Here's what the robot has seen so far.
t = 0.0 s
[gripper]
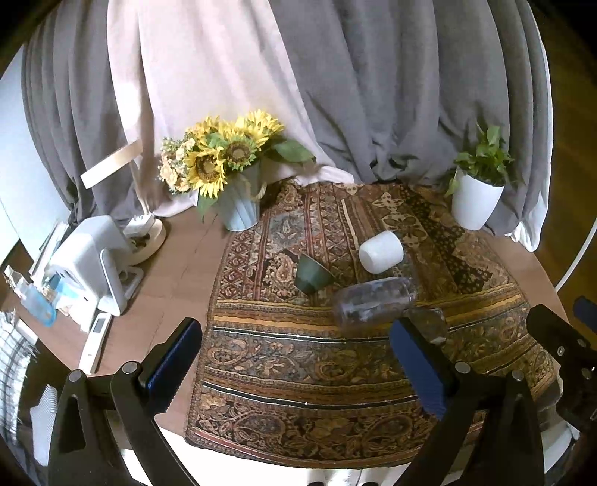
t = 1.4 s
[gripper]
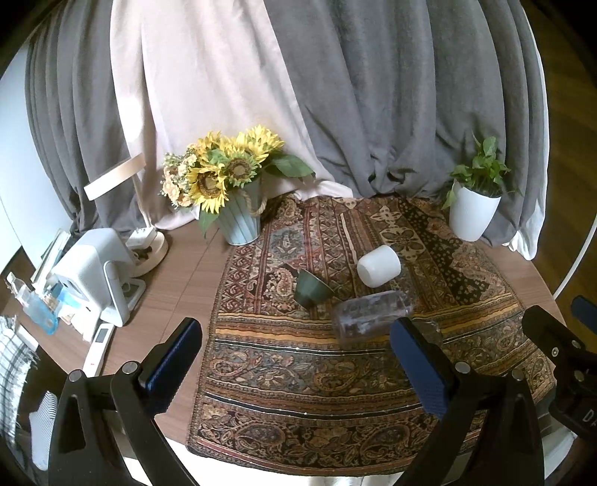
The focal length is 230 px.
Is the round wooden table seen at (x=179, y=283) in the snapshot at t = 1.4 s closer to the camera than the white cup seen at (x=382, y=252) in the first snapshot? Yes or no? No
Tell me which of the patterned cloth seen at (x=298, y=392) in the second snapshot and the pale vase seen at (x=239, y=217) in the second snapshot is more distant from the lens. The pale vase
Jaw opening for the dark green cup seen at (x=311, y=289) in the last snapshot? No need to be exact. 2 inches
